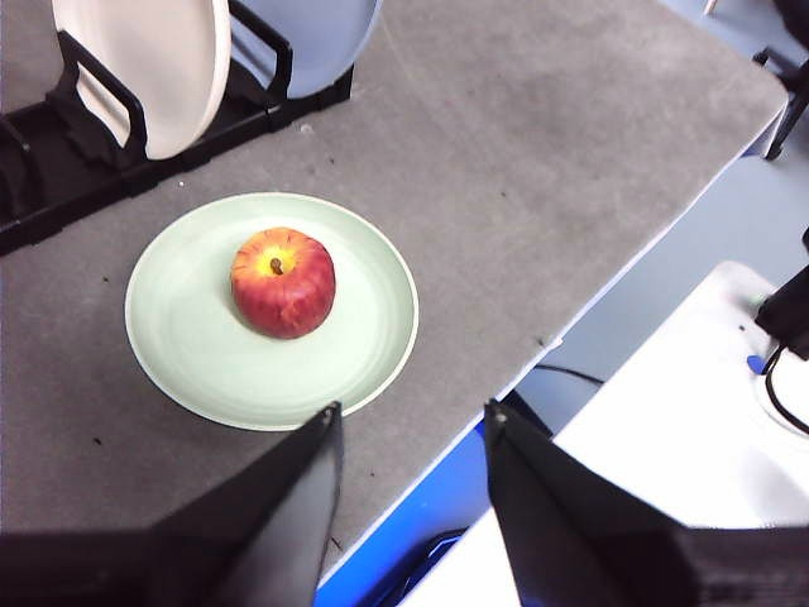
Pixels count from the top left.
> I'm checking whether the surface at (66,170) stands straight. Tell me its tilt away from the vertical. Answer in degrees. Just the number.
87
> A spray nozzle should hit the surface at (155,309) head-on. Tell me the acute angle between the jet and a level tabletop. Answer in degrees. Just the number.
45
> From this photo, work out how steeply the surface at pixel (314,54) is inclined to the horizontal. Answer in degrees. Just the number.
48
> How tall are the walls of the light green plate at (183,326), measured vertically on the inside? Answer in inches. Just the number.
0.8
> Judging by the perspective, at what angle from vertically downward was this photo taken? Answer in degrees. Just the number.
34
